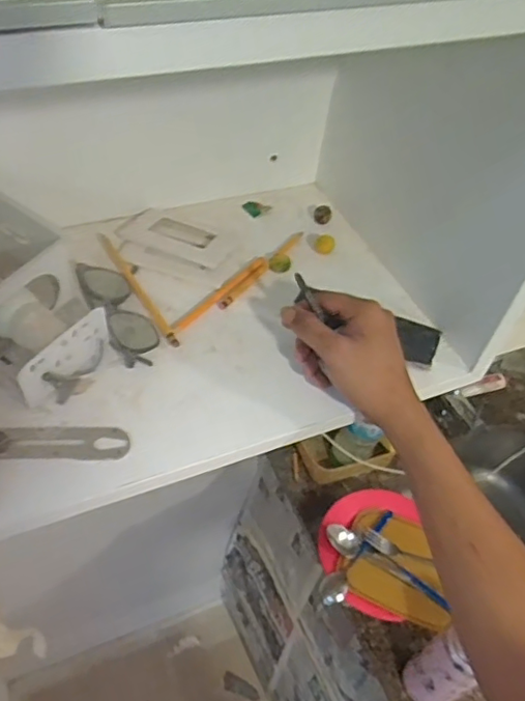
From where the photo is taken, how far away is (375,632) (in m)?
1.04

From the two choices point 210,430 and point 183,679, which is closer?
point 210,430

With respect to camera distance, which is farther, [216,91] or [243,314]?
[216,91]

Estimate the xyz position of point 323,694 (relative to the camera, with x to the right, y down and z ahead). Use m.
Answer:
(0.133, 0.749, 1.326)

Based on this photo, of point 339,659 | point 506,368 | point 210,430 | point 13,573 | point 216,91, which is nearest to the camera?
point 210,430

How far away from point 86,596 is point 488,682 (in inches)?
63.53

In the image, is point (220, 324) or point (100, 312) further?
point (220, 324)

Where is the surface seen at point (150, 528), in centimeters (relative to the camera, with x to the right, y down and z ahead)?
(-34.7, 55.0, 187.1)

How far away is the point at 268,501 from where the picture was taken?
4.470ft

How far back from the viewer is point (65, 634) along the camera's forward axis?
5.742 ft

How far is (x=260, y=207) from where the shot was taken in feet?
2.38

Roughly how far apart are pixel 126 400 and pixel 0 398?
0.11 m

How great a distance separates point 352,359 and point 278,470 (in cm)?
75.9

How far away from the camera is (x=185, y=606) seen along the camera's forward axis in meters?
1.88

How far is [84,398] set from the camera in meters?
0.52

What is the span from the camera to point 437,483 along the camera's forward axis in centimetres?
47.2

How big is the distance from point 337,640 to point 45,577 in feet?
3.16

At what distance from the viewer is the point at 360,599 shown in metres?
0.95

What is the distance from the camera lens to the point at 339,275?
66.2 centimetres

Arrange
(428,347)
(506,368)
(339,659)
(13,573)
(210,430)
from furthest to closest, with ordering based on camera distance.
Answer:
1. (13,573)
2. (506,368)
3. (339,659)
4. (428,347)
5. (210,430)

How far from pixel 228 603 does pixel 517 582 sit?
162.4cm

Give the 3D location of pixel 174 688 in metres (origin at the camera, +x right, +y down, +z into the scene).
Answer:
(-0.260, 0.993, 1.779)

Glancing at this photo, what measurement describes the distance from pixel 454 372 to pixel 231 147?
36.9cm
